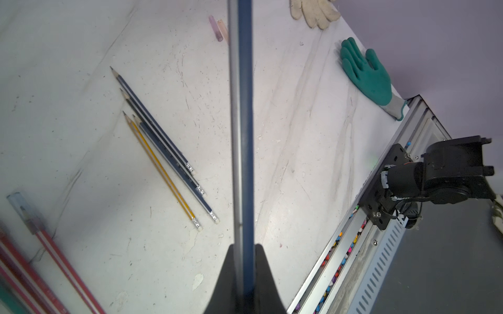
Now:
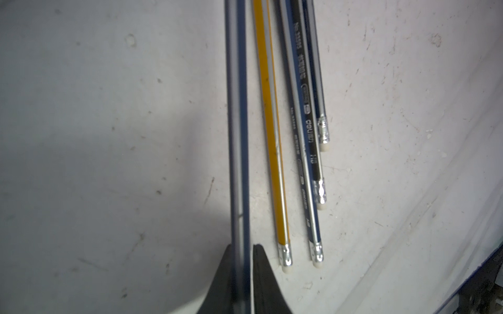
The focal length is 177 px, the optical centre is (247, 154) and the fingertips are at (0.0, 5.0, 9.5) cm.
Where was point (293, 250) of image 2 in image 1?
[203, 221]
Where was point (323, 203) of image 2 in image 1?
[204, 195]
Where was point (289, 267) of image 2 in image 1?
[201, 228]
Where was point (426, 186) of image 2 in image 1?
[275, 160]
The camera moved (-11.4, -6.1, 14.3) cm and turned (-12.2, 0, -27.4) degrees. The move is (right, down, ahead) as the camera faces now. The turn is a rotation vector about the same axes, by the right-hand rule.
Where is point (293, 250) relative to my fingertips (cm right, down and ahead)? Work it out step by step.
Match in image 1: (203, 221)
Lens distortion: small
With the camera's turn undone = (203, 221) rotated by (12.2, 0, 27.4) degrees = (189, 156)
Parallax in x = 189 - 293 = -104 px
Pixels from centre = 189 - 247 = -58 px
Depth = (focal length * move right - pixels from centre * move ahead) / parallax = (177 * (-11.4) - (-58) * 14.3) / (-104) = (-2017.8 - (-829.4)) / (-104) = -1188.4 / (-104) = 11.4 cm
Right of the camera ~ 3.0 cm
Down from the camera ~ 5.8 cm
From the fingertips = (right, down, depth) - fingertips = (3.0, 5.8, 11.4) - (0.0, 5.0, 9.5) = (3.0, 0.8, 1.9) cm
Between the fingers? maybe
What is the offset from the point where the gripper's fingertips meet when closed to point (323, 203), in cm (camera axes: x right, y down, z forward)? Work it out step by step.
Match in image 1: (204, 195)
Lens distortion: small
With the camera's turn undone = (204, 195) rotated by (12.2, 0, 27.4) degrees = (200, 134)
Parallax in x = 200 - 323 = -123 px
Pixels from centre = 200 - 247 = -47 px
Depth = (focal length * move right - pixels from centre * move ahead) / parallax = (177 * (-11.4) - (-47) * 14.3) / (-123) = (-2017.8 - (-672.1)) / (-123) = -1345.7 / (-123) = 10.9 cm
Right of the camera ~ 4.8 cm
Down from the camera ~ 2.8 cm
From the fingertips = (right, down, depth) - fingertips = (4.8, 2.8, 10.9) - (0.0, 5.0, 9.5) = (4.8, -2.2, 1.4) cm
Between the fingers? no
